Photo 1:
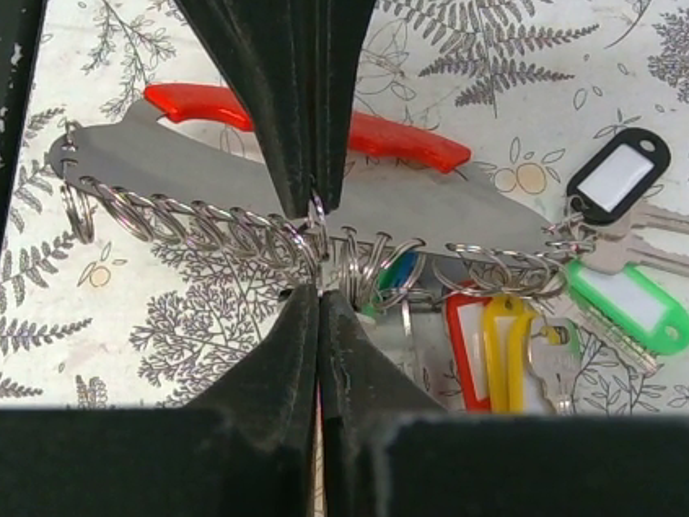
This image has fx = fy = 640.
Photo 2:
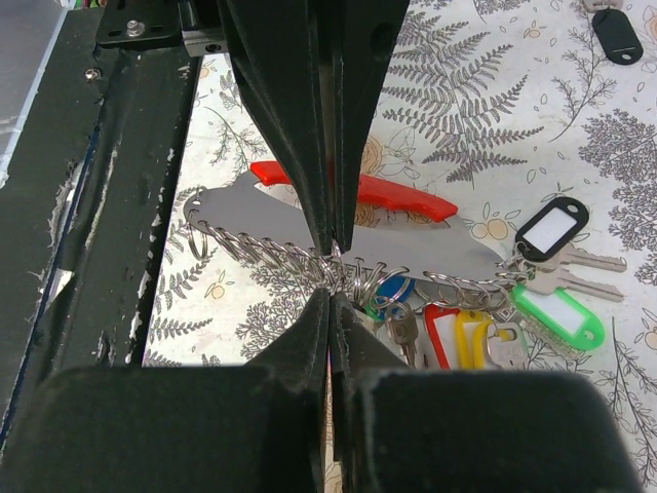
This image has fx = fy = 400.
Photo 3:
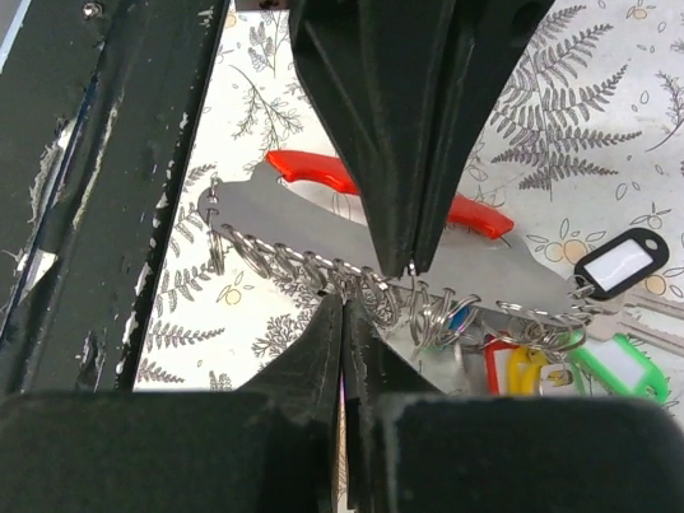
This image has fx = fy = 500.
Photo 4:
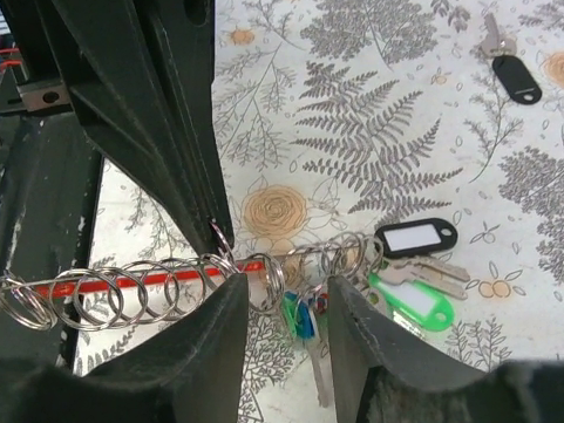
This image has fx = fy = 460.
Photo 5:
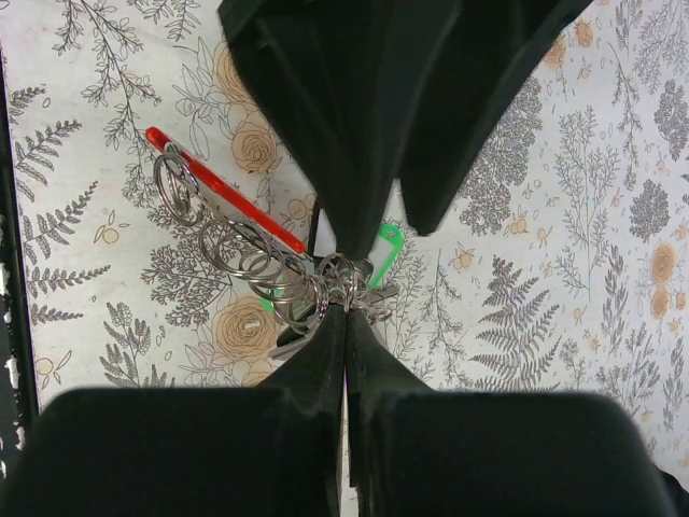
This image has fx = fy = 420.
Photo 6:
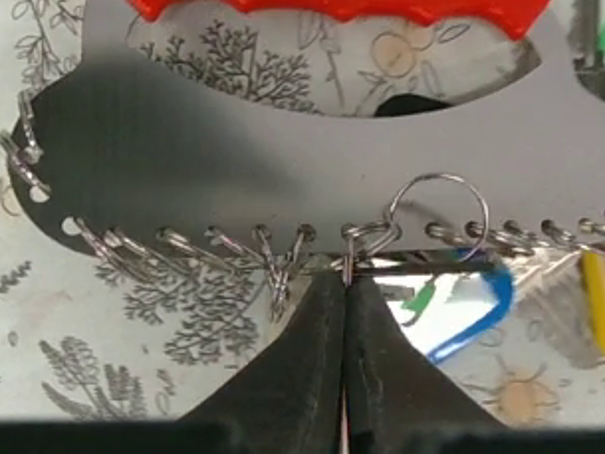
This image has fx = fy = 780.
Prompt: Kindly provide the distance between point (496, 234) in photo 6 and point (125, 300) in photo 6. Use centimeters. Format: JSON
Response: {"estimate_cm": 9.1}

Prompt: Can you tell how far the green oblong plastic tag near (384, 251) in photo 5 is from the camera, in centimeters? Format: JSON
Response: {"estimate_cm": 27.7}

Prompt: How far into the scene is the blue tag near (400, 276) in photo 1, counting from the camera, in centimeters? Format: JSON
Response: {"estimate_cm": 18.1}

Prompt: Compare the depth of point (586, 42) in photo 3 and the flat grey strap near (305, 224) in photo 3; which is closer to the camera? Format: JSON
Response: {"estimate": "flat grey strap near (305, 224) in photo 3"}

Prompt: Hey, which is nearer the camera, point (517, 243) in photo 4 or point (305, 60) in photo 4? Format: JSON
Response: {"estimate": "point (517, 243) in photo 4"}

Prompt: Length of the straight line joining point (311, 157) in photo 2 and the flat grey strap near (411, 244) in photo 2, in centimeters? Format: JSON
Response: {"estimate_cm": 8.3}

